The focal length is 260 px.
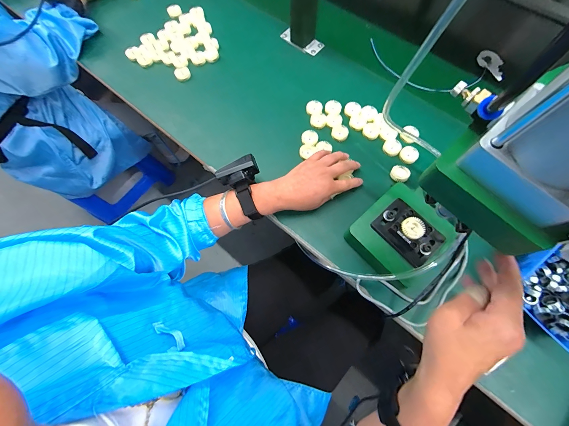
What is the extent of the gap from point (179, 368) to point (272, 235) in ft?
3.710

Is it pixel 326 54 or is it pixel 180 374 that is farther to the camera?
pixel 326 54

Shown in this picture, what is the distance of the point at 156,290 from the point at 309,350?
0.424m

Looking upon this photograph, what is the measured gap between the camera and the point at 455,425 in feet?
1.898

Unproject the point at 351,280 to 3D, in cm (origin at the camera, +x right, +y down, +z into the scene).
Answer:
(10.9, 11.2, 42.3)

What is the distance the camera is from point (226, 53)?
0.597m

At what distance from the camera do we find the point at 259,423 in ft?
0.901

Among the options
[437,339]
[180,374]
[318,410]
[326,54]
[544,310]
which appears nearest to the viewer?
[180,374]

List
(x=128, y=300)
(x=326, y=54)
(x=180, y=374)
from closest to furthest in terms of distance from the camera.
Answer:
(x=180, y=374) < (x=128, y=300) < (x=326, y=54)

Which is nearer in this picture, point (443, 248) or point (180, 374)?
point (180, 374)

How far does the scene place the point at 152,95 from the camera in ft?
1.861

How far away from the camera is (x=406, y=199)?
41.4cm

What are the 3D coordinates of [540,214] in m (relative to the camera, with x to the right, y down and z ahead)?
(0.171, 0.001, 0.173)

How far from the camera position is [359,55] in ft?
1.944

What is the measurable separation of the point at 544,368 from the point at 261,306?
19.63 inches

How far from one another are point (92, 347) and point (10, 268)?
90 millimetres

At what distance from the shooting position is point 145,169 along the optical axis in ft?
4.260

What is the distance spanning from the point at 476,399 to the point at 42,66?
1.221 m

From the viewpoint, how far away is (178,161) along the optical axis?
1.299 meters

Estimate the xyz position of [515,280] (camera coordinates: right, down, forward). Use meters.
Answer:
(0.218, 0.064, 0.244)

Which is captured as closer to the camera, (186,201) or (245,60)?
(186,201)

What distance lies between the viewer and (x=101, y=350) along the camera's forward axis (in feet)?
0.656

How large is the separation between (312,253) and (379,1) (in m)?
1.597
